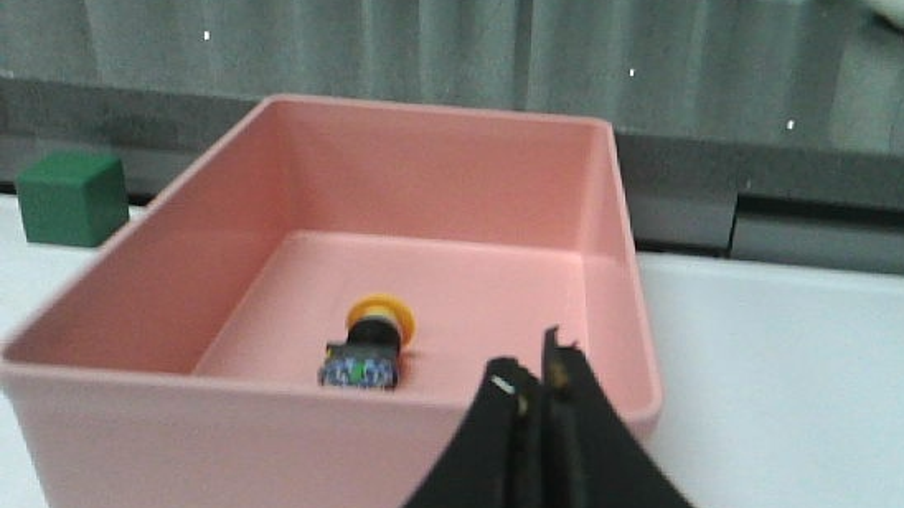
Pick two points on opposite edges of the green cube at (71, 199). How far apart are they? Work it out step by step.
Physical size: about 6.6 cm
Edge pixels: (71, 152), (71, 244)
Size in the image = 244 - 152 = 92 px
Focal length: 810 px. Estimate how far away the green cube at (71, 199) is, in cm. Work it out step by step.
Distance from the camera = focal length * physical size / size in the image = 810 * 6.6 / 92 = 58.1 cm
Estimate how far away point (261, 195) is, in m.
0.54
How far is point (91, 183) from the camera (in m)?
0.55
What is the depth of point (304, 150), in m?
0.57
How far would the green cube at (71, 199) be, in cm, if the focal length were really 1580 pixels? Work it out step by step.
Distance from the camera = focal length * physical size / size in the image = 1580 * 6.6 / 92 = 113.3 cm
